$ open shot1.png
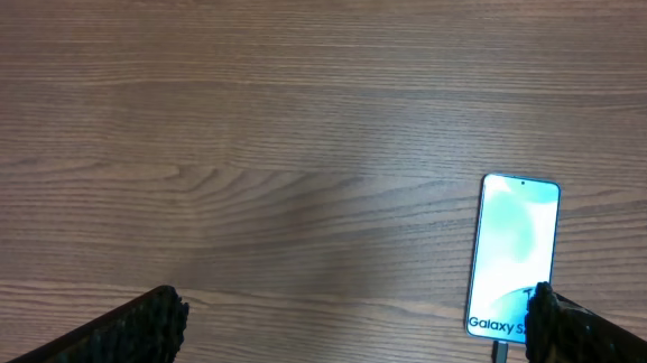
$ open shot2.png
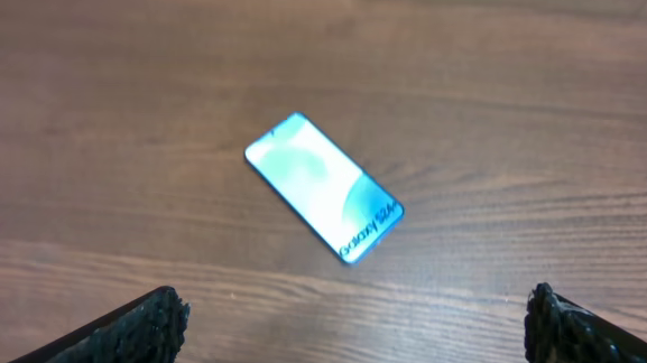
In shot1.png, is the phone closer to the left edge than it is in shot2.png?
no

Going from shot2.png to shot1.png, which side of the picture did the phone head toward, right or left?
right

